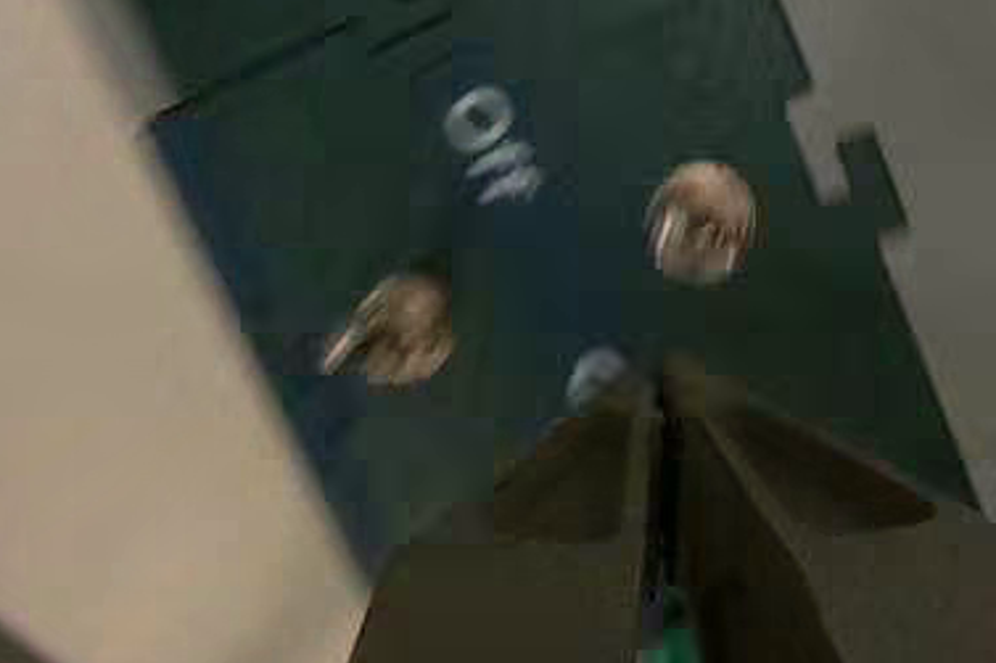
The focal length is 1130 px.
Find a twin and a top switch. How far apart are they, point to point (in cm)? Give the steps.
Twin: pixel (389, 328), depth ≈ 18.8 cm
Top switch: pixel (698, 220), depth ≈ 17.4 cm
Offset across the image ≈ 5.4 cm
Depth offset = 18.8 − 17.4 = 1.4 cm
Total distance = √(offset across the image² + depth offset²) = √(5.4² + 1.4²) = 5.6 cm
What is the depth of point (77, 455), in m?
0.326
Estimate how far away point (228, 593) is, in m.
0.327
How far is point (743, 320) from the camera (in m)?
0.176
